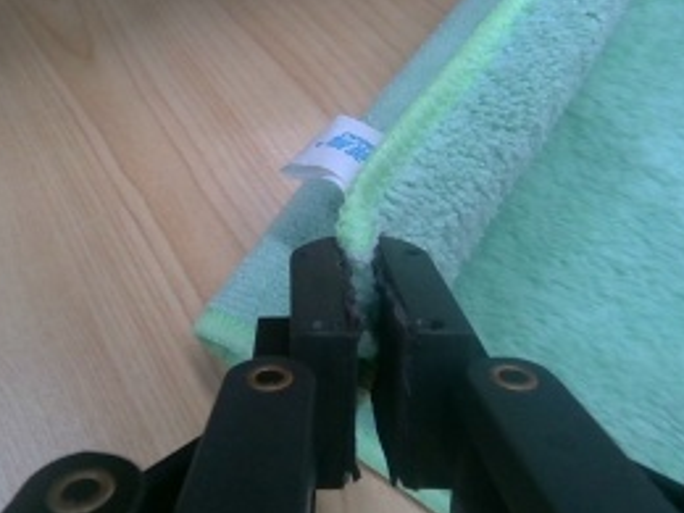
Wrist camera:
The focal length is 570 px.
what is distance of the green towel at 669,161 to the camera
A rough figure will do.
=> Maybe 0.18 m.
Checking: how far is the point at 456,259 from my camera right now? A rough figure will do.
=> That's 0.14 m.
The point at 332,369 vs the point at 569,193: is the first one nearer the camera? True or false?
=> True.
